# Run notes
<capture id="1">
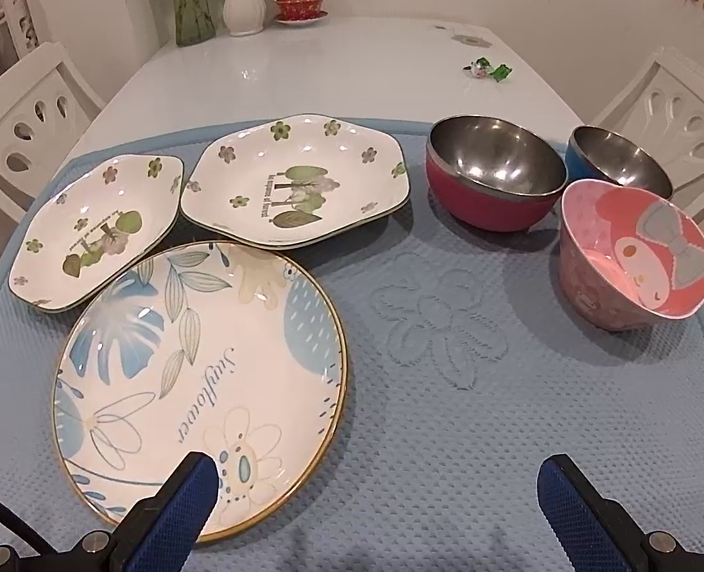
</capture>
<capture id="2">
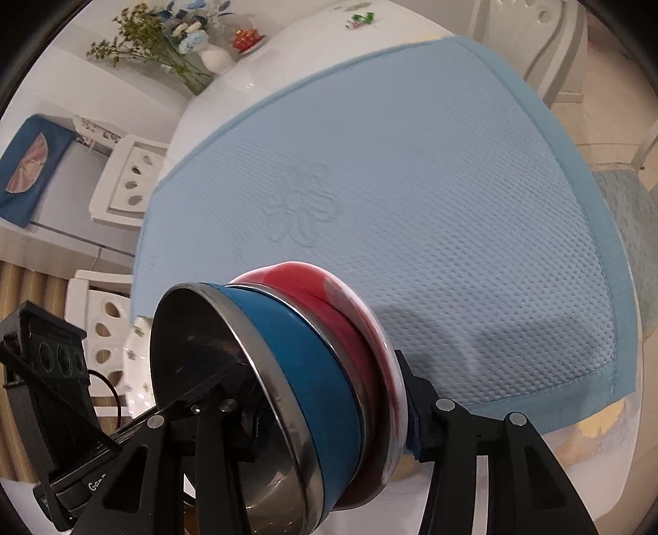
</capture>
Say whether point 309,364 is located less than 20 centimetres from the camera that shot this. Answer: Yes
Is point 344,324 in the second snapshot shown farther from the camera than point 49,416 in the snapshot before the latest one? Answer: No
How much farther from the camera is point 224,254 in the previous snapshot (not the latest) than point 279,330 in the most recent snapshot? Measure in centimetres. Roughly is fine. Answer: 20 centimetres
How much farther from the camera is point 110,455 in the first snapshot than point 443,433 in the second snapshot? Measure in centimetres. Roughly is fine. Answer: 13 centimetres
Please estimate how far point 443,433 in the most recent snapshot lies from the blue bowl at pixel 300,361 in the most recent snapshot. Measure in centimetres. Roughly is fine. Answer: Around 5 centimetres
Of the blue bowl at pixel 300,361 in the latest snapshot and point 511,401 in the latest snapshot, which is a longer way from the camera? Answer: Point 511,401 in the latest snapshot
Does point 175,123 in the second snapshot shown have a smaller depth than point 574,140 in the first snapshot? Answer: No
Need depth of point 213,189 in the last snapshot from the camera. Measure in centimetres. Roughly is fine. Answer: Around 34 centimetres
